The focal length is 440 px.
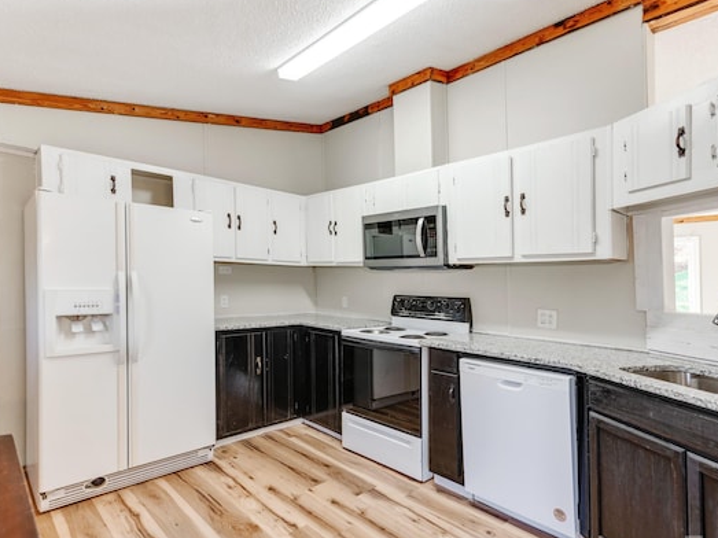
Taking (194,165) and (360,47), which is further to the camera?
(194,165)

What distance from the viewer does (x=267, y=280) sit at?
14.7ft

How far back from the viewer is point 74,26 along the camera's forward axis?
2655mm

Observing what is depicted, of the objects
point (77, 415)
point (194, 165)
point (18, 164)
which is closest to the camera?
point (77, 415)

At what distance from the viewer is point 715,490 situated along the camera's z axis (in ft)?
4.45

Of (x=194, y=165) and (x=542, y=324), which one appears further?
(x=194, y=165)

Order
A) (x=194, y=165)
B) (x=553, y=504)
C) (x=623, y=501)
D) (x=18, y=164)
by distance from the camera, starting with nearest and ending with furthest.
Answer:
(x=623, y=501) → (x=553, y=504) → (x=18, y=164) → (x=194, y=165)

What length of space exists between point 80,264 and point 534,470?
110 inches

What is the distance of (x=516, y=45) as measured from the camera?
2.95 m

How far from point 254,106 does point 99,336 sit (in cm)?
232

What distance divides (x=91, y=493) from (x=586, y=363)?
2.98 metres

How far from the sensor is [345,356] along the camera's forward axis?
3370 mm

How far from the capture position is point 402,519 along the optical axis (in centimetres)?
238

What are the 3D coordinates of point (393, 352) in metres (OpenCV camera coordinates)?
(0.24, 0.57, 2.98)

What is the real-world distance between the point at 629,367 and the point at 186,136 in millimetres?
3848

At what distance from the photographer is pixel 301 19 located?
2640mm

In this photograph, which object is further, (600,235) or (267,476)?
(267,476)

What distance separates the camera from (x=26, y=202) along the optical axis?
3386mm

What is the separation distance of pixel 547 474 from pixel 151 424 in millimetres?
2440

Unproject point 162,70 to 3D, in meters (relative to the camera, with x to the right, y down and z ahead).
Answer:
(-1.37, -1.39, 3.25)

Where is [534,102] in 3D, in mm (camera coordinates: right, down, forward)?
(1168, -1101, 2887)

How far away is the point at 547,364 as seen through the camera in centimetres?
211

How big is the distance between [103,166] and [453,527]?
127 inches
